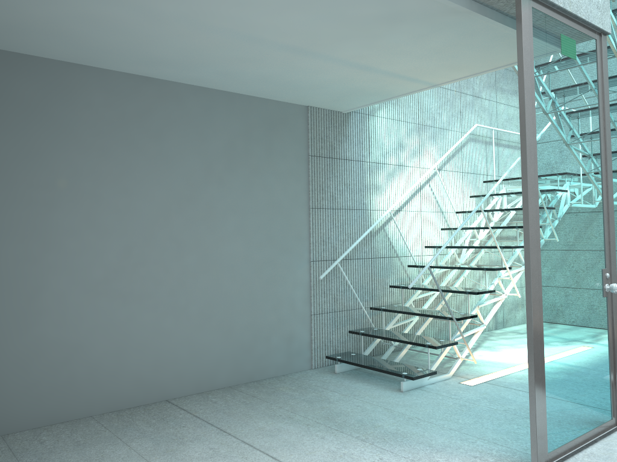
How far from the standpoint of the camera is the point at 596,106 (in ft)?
9.03

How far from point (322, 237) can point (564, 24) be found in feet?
7.25

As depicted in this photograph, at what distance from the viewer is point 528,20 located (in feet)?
7.65

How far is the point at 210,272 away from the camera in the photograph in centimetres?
352

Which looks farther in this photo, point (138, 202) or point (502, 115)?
point (502, 115)

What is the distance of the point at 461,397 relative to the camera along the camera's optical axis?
3.25m

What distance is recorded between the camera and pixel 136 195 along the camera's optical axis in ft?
10.6

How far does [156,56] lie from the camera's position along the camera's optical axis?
2948 mm

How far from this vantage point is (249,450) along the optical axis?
2.49m

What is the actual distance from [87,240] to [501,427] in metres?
2.46

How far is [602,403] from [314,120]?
2635 mm

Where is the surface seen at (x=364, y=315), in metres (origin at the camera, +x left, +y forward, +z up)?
(-0.46, 4.37, -0.84)

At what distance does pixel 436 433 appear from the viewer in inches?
105

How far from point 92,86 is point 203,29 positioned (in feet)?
3.01

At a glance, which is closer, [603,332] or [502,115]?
[603,332]

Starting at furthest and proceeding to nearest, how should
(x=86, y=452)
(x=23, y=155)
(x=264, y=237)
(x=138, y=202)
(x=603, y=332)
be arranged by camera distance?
(x=264, y=237), (x=138, y=202), (x=23, y=155), (x=603, y=332), (x=86, y=452)

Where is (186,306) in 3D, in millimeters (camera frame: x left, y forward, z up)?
(777, 3400, -599)

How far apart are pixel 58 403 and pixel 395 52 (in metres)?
2.67

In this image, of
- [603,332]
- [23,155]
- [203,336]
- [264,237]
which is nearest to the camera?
[603,332]

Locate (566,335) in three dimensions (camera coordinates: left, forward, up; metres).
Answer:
(-1.18, 2.44, -0.56)

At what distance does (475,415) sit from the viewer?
2.92 m

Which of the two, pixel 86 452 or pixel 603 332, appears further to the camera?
pixel 603 332

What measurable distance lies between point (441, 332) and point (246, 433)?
2.78 m
